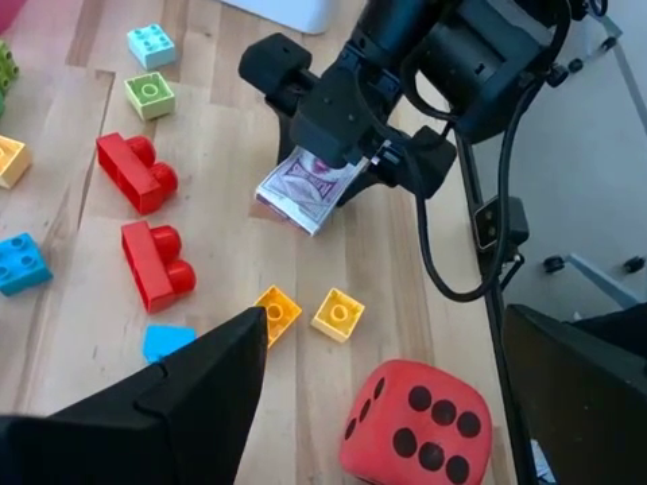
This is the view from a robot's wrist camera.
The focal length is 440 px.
Looking at the gripper camera image, is the red block @ 163,274 narrower than 2 centimetres? -> no
If the pink-red die were slid to the red block @ 163,274, which way would it move in the image, down or up? -> up
To get to the pink-red die, does the blue block @ 16,270 need to travel up or down in the frame? -> down
The blue block @ 16,270 is where the red block @ 163,274 has to end up. Which way does it move, left or right? -> left
Which way must the pink-red die move to reach the red block @ 163,274, left or right? -> left
